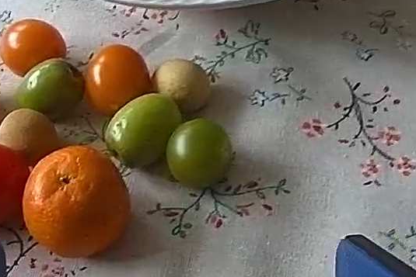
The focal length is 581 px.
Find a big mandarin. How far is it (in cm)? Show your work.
Pixel: (76, 201)
Edges: (77, 145), (77, 258)
Apparent span = 258 - 145 = 113 px
True span ~ 4.2 cm
Depth = focal length * true span / apparent span = 581 * 4.2 / 113 = 21.6 cm
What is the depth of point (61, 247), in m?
0.21
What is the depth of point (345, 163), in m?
0.24
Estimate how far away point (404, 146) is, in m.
0.24
